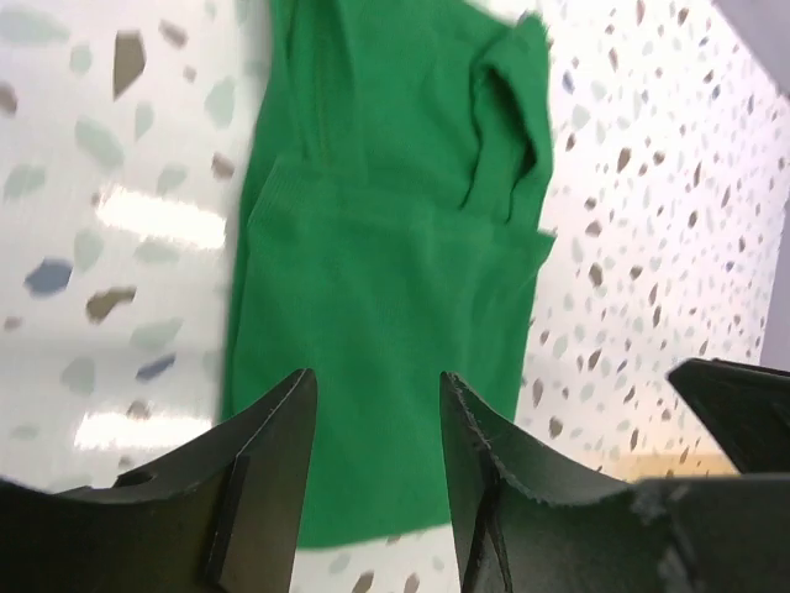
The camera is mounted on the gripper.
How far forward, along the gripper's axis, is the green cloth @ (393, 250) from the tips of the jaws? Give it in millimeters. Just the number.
113
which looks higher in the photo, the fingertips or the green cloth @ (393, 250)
the green cloth @ (393, 250)
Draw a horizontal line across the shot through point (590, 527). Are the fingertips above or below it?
above
